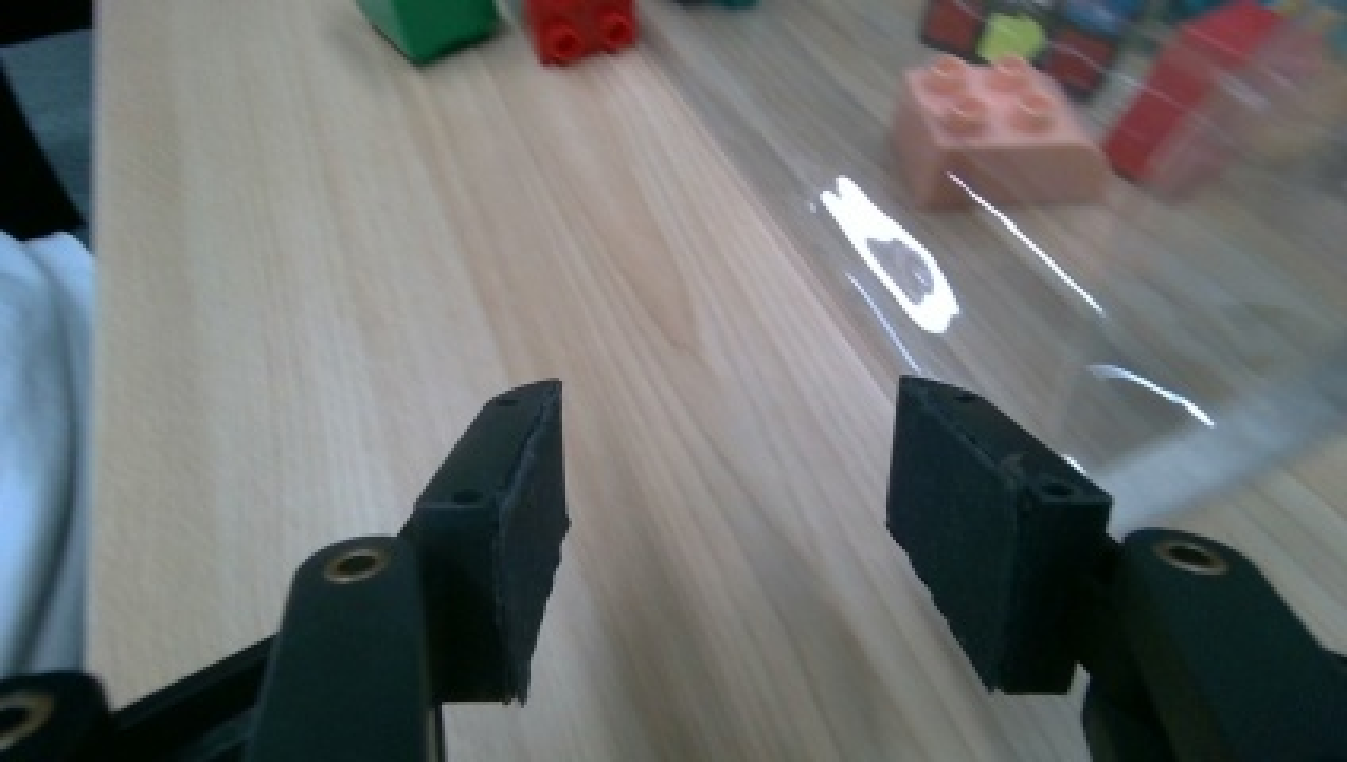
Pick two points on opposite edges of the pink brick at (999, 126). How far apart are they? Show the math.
Physical size ≈ 3.3 cm
Edges: (997, 66), (1002, 202)
Apparent size = sqrt((1002 - 997)^2 + (202 - 66)^2) = 136 px
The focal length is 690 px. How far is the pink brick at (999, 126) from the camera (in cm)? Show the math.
Distance from the camera = focal length * physical size / apparent size = 690 * 3.3 / 136 = 16.7 cm
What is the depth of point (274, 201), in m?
0.181
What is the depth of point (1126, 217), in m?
0.172
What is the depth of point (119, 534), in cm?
13.1
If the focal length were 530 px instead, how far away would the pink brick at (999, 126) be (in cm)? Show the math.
Distance from the camera = focal length * physical size / apparent size = 530 * 3.3 / 136 = 12.9 cm
